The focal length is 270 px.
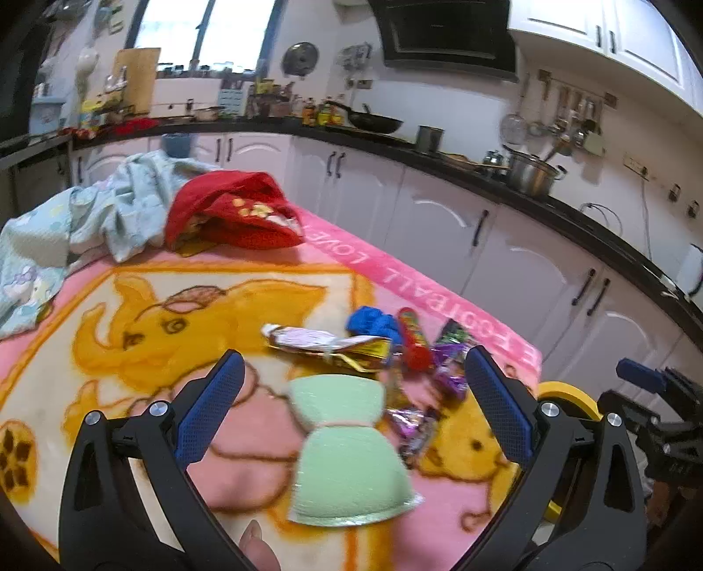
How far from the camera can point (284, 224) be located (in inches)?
14.93

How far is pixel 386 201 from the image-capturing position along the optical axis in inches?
41.96

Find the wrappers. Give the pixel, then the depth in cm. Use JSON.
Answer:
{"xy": [333, 347], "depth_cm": 24.1}

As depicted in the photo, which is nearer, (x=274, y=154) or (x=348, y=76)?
(x=274, y=154)

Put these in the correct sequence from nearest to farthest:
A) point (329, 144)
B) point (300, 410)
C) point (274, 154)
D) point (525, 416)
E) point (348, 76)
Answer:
point (525, 416) → point (300, 410) → point (329, 144) → point (274, 154) → point (348, 76)

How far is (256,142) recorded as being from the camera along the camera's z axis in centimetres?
129.5

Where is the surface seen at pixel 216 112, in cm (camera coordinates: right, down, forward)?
(-85.6, -106.3, 132.7)

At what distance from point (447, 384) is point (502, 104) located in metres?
1.429

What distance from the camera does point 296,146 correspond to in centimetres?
141.8

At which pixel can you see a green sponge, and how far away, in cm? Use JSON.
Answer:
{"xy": [347, 457], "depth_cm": 15.2}

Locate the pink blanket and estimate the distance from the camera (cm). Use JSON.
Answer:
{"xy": [245, 472], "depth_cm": 15.0}

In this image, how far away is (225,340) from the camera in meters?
0.255

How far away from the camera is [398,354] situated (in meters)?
0.225

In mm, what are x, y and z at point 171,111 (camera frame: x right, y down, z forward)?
(-1181, -1101, 1222)

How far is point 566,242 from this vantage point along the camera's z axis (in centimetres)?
59.6

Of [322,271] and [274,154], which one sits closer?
[322,271]

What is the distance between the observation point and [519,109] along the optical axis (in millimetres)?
953

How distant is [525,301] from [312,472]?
829 mm

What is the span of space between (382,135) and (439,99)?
1.473ft

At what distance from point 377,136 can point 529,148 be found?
0.771 meters
